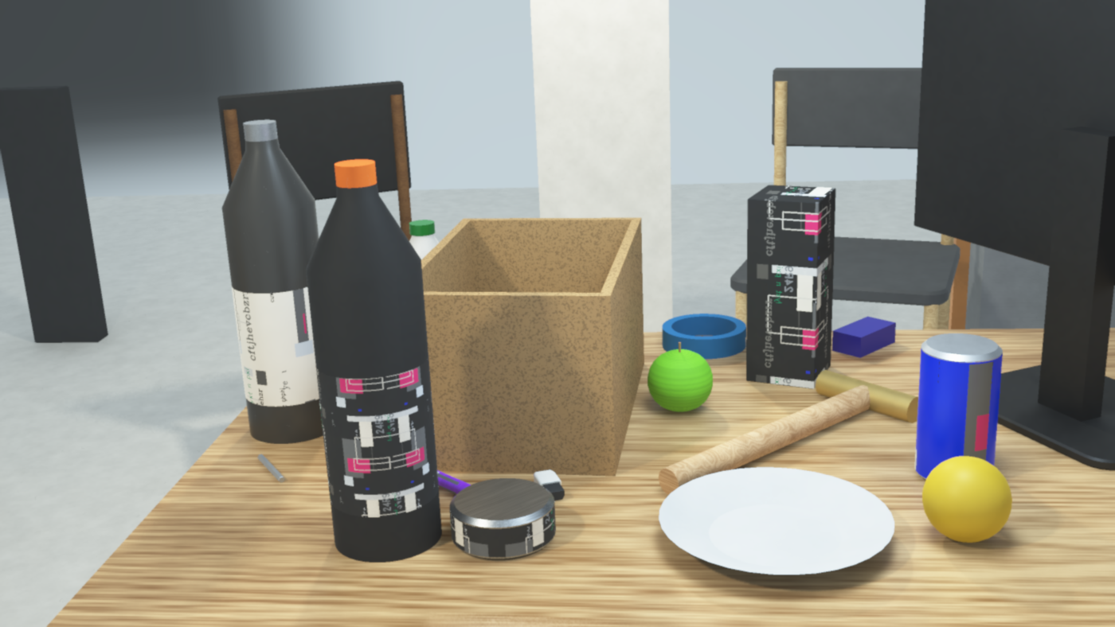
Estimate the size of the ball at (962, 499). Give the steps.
True size ≈ 6.5 cm
Edges: (922, 499), (1011, 499)
Apparent size = 1011 − 922 = 89 px
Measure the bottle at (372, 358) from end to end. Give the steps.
True size ≈ 31.6 cm
Edges: (352, 160), (394, 561)
Apparent size = √((394 − 352)² + (561 − 160)²) = 403 px
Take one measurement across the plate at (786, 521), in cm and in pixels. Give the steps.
True size ≈ 18.2 cm
Edges: (659, 521), (893, 521)
Apparent size = 893 − 659 = 234 px
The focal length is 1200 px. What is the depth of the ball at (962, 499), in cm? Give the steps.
Depth = focal length × true size / apparent size = 1200 × 6.5 / 89 = 87.6 cm
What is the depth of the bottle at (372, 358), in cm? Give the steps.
Depth = focal length × true size / apparent size = 1200 × 31.6 / 403 = 94.1 cm
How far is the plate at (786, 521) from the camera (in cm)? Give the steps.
Depth = focal length × true size / apparent size = 1200 × 18.2 / 234 = 93.3 cm
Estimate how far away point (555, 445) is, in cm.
108.3
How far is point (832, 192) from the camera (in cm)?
126.0
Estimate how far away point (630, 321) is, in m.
1.204
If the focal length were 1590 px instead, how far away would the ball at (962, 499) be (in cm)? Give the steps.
Depth = focal length × true size / apparent size = 1590 × 6.5 / 89 = 116.1 cm
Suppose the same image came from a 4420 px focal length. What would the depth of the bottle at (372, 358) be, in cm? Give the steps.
Depth = focal length × true size / apparent size = 4420 × 31.6 / 403 = 346.6 cm
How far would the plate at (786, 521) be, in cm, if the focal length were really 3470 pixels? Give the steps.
Depth = focal length × true size / apparent size = 3470 × 18.2 / 234 = 269.9 cm
